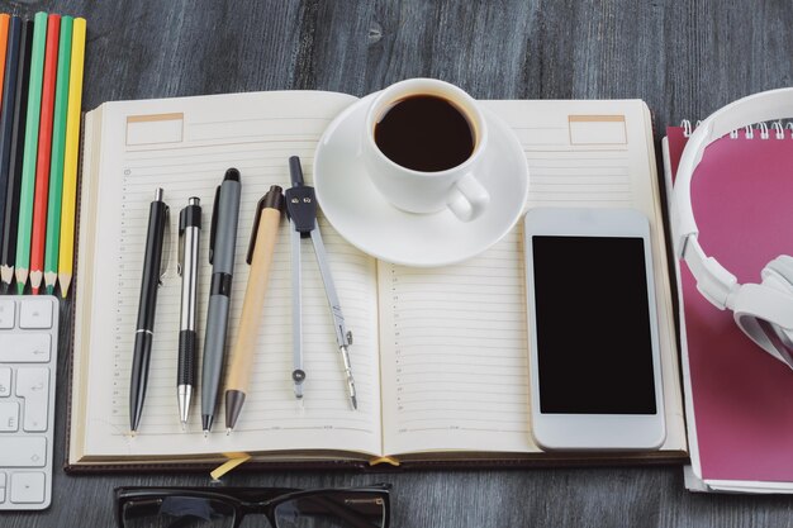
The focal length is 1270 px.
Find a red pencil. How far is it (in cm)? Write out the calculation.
Location: (43, 158)
Endpoints: (33, 293), (53, 14)
Apparent size = √((53 - 33)² + (293 - 14)²) = 280 px
Actual size ≈ 14.2 cm
Distance from the camera = focal length × actual size / apparent size = 1270 × 14.2 / 280 = 64.4 cm
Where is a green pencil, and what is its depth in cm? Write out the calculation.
Location: (29, 157)
Endpoints: (19, 294), (42, 13)
Apparent size = √((42 - 19)² + (294 - 13)²) = 282 px
Actual size ≈ 14.3 cm
Distance from the camera = focal length × actual size / apparent size = 1270 × 14.3 / 282 = 64.4 cm
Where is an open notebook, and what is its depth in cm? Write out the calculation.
Location: (388, 309)
Endpoints: (79, 299), (666, 284)
Apparent size = √((666 - 79)² + (299 - 284)²) = 587 px
Actual size ≈ 28.8 cm
Distance from the camera = focal length × actual size / apparent size = 1270 × 28.8 / 587 = 62.3 cm
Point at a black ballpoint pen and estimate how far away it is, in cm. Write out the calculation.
Location: (219, 290)
Endpoints: (207, 432), (229, 169)
Apparent size = √((229 - 207)² + (432 - 169)²) = 264 px
Actual size ≈ 12.9 cm
Distance from the camera = focal length × actual size / apparent size = 1270 × 12.9 / 264 = 62.1 cm
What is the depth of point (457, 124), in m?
0.605
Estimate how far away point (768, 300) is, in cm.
56.1
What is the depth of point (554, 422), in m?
0.600
